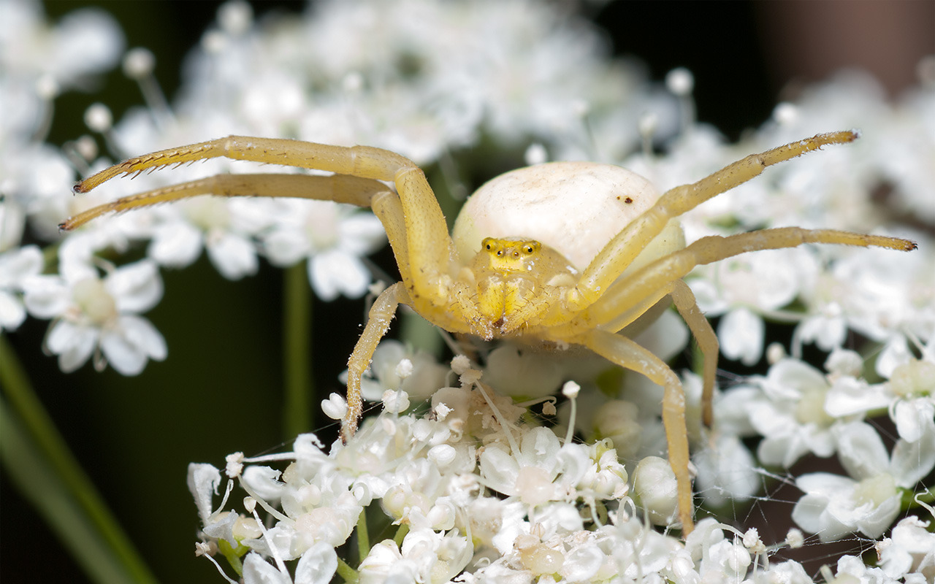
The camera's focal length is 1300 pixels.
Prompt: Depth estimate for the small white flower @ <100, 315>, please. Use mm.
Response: 40 millimetres, roughly.

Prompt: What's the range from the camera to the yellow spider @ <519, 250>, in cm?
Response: Close to 3.5 centimetres.

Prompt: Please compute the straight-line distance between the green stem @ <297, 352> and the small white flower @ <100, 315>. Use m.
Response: Approximately 0.007 metres.

